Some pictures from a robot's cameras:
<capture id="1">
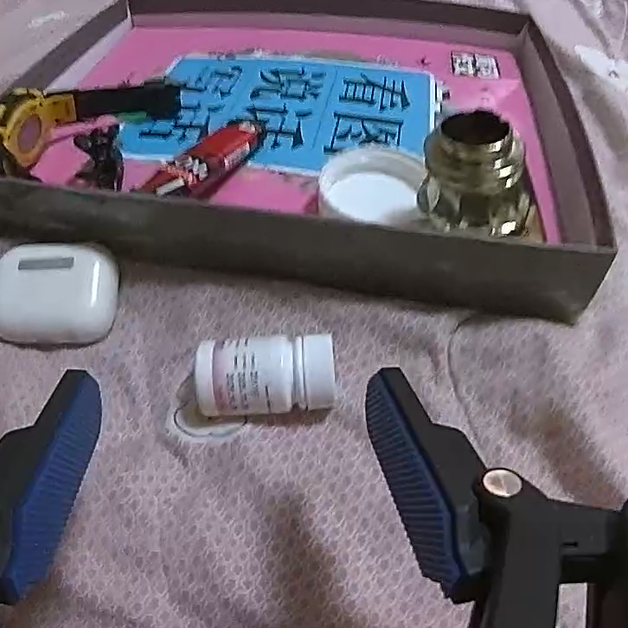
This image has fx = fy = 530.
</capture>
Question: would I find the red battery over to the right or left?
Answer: left

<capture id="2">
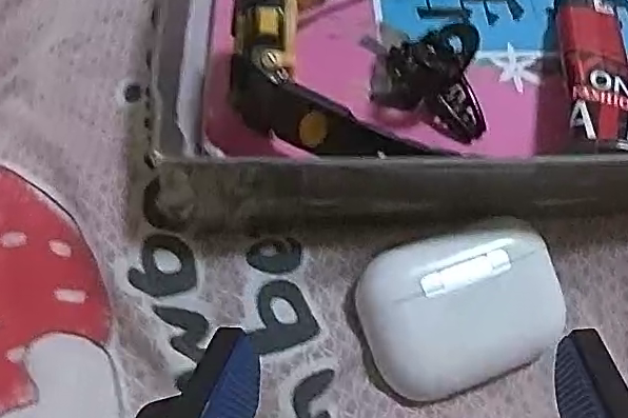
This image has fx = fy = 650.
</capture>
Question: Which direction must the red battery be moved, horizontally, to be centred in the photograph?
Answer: left

